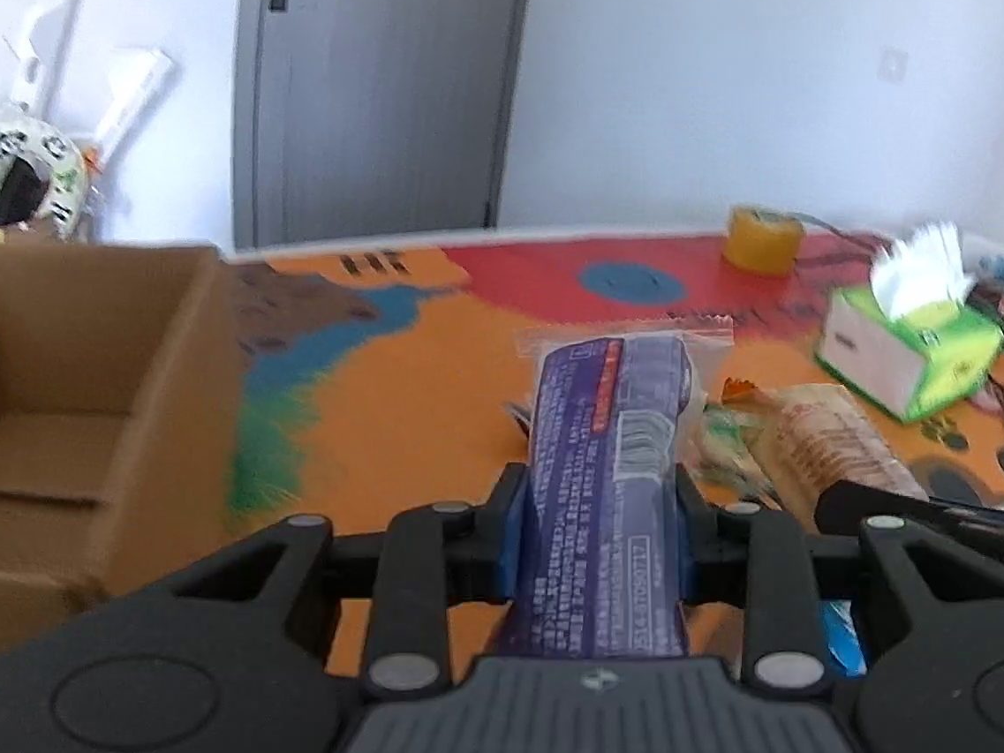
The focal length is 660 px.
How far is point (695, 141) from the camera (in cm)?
132.3
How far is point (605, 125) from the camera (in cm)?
159.3
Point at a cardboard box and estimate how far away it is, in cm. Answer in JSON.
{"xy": [71, 380], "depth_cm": 25.9}
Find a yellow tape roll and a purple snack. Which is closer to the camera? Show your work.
Yellow tape roll: at (763, 241), depth ≈ 64.5 cm
Purple snack: at (596, 588), depth ≈ 10.6 cm
Depths: 10.6 < 64.5
Closer: purple snack
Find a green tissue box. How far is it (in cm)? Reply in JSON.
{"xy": [910, 365], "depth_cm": 41.5}
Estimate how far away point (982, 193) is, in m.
0.809
